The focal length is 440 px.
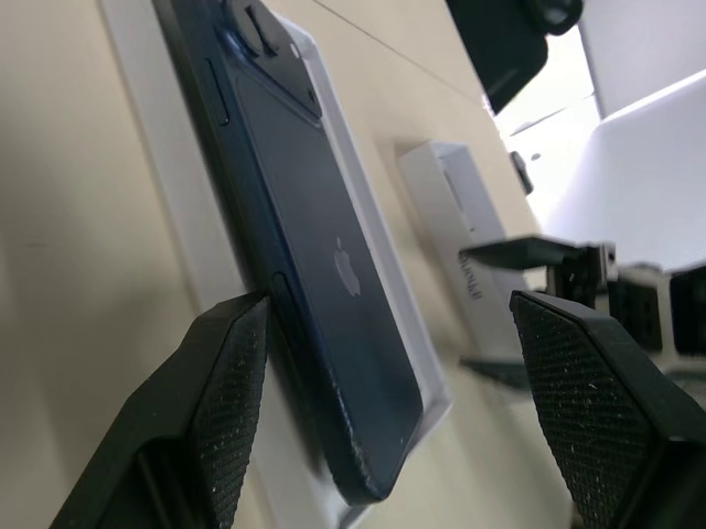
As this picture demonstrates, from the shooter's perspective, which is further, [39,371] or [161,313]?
[161,313]

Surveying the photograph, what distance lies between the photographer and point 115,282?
0.110 meters

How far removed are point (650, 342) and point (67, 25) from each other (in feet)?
0.864

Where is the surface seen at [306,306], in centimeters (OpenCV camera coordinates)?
(-1.1, 1.0, 10.4)

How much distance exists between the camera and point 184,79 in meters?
0.129

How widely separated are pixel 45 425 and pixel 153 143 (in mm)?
83

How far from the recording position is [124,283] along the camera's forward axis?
112 millimetres

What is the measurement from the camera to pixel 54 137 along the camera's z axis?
0.112 m

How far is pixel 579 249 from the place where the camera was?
22.8 cm

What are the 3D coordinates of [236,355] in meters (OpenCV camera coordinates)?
(-0.020, 0.016, 0.077)

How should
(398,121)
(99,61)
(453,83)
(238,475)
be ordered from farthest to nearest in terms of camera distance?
(453,83) > (398,121) > (99,61) > (238,475)

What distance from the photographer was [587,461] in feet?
0.236

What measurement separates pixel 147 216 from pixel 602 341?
116mm

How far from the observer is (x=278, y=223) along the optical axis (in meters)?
0.105

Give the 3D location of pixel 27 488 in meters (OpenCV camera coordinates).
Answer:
(-0.063, 0.043, 0.083)

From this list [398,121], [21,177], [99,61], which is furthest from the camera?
[398,121]

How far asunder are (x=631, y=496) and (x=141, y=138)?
0.479ft

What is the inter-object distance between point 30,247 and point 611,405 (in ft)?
0.393

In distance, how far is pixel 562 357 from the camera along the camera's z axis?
81 mm

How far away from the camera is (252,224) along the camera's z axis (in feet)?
0.347

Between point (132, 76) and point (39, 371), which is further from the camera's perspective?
point (132, 76)

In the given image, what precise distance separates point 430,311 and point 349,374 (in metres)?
0.161
